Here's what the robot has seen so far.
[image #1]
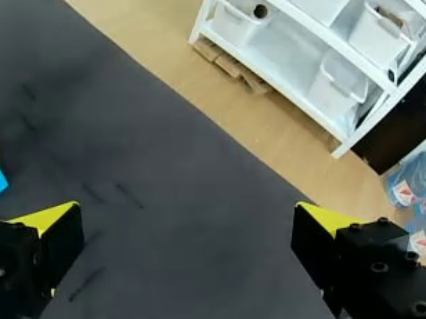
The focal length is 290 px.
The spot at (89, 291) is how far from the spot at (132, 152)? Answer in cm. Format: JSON {"estimate_cm": 19.3}
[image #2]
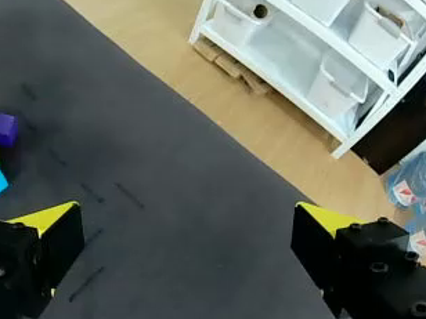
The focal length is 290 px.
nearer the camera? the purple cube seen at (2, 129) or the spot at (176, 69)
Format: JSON {"estimate": "purple cube seen at (2, 129)"}
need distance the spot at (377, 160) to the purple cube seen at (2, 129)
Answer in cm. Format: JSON {"estimate_cm": 177.8}
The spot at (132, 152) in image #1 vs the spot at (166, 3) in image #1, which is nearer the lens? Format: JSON {"estimate": "spot at (132, 152) in image #1"}
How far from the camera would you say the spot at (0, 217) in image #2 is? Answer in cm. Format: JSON {"estimate_cm": 27.4}
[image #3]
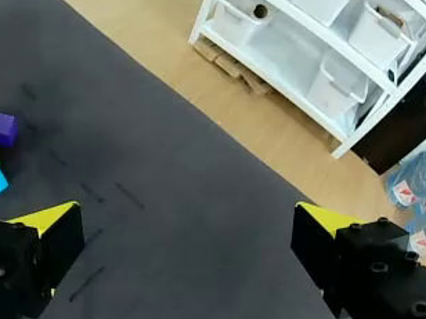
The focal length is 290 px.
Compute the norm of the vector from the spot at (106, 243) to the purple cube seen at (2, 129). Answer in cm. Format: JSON {"estimate_cm": 19.2}
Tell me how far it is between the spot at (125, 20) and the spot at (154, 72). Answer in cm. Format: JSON {"estimate_cm": 45.7}
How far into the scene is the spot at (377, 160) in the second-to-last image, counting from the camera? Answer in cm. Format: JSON {"estimate_cm": 156.6}
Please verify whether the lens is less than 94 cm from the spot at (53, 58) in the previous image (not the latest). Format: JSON {"estimate": true}
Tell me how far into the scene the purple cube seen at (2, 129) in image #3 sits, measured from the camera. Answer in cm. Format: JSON {"estimate_cm": 29.5}
